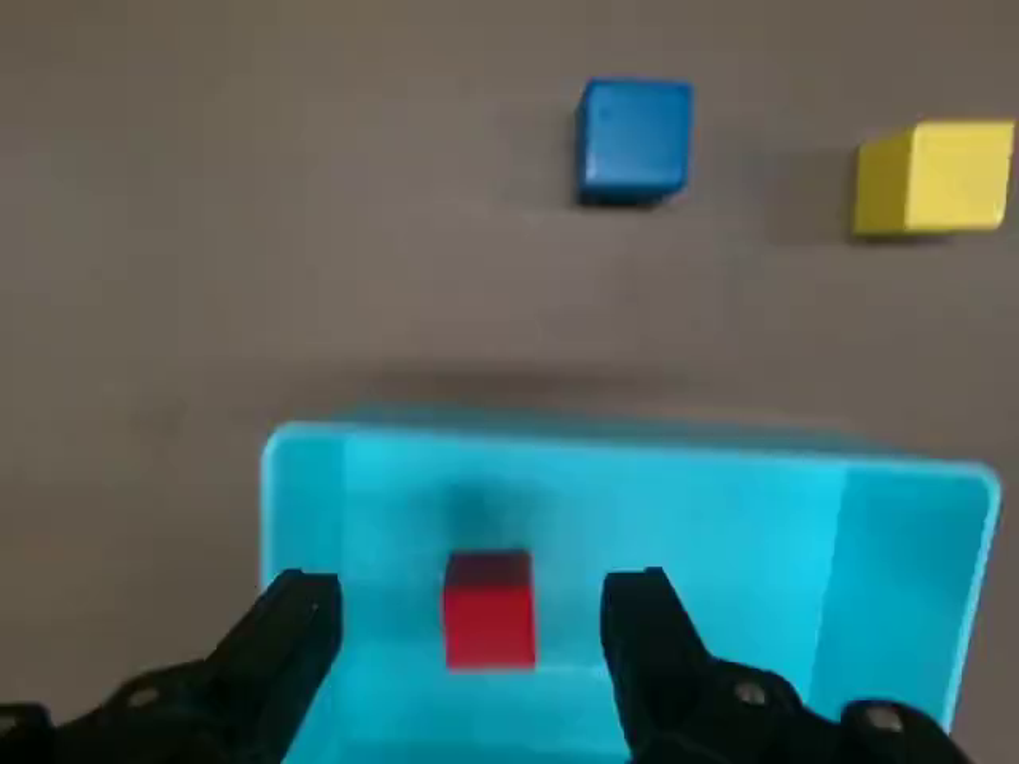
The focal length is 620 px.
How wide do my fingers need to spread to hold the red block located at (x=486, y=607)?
About 0.048m.
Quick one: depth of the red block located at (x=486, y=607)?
About 0.318m.
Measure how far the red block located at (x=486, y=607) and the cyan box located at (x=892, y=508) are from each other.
About 0.224m.
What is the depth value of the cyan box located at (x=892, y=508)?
About 0.329m.
